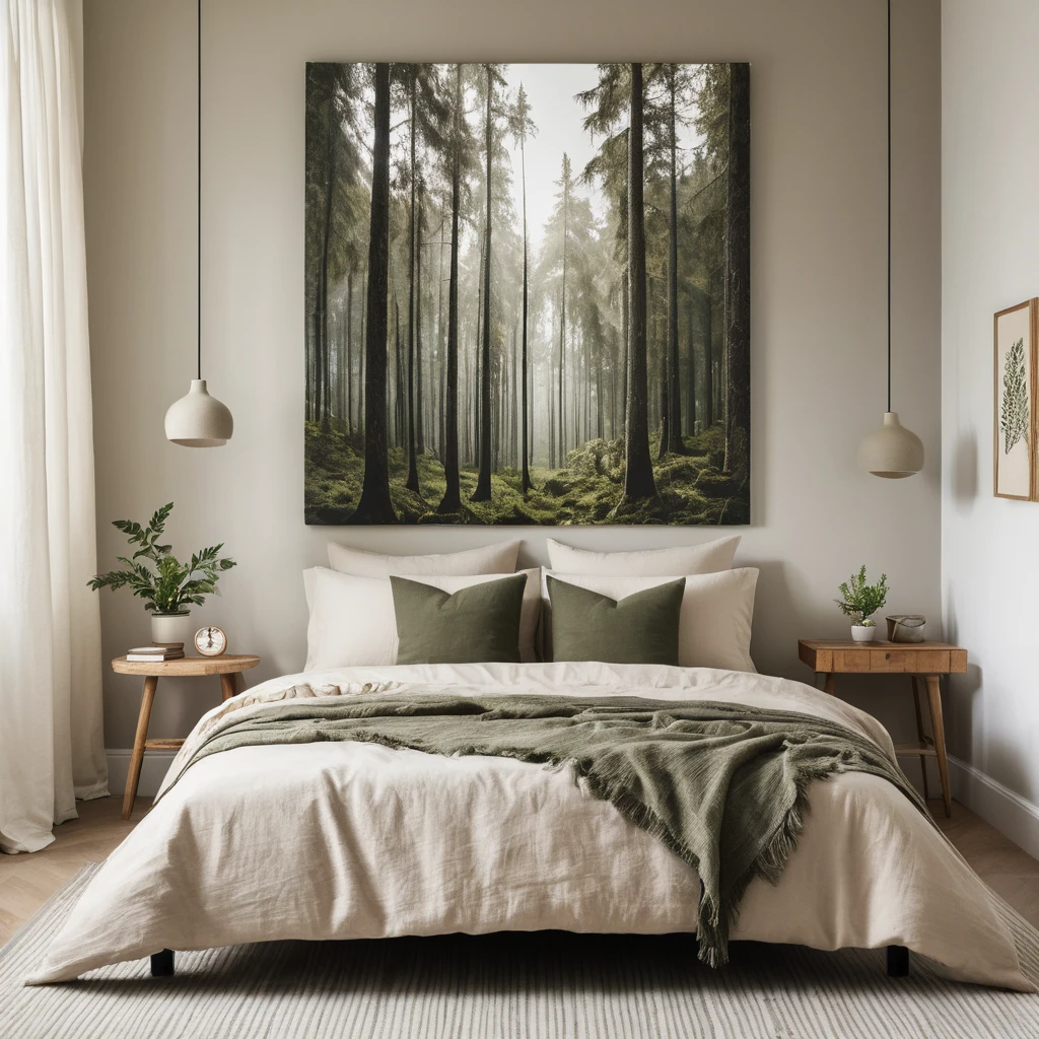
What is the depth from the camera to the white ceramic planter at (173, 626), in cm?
419.9
